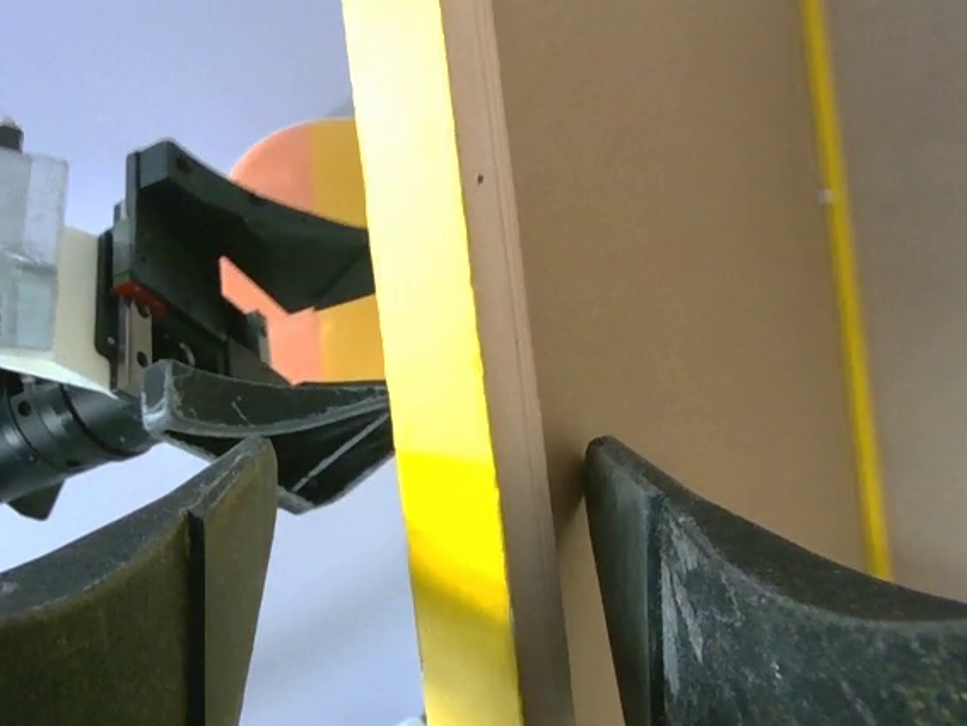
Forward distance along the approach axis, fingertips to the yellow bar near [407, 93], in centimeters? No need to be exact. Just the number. 3
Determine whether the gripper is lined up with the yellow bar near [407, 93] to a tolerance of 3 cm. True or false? false
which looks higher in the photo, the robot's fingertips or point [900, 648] the robot's fingertips
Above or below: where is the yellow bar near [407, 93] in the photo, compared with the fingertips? above
